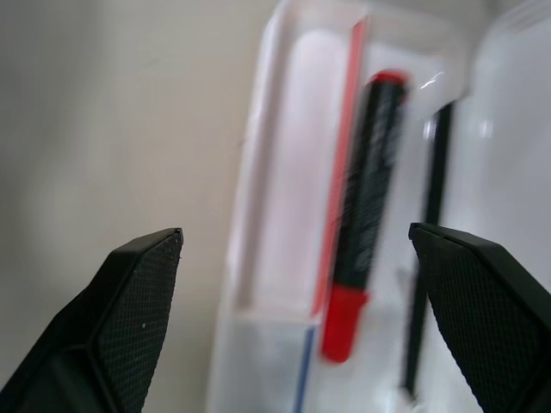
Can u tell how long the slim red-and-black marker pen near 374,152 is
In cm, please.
13.4
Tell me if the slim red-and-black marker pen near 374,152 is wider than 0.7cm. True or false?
true
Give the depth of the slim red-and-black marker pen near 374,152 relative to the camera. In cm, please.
15.1
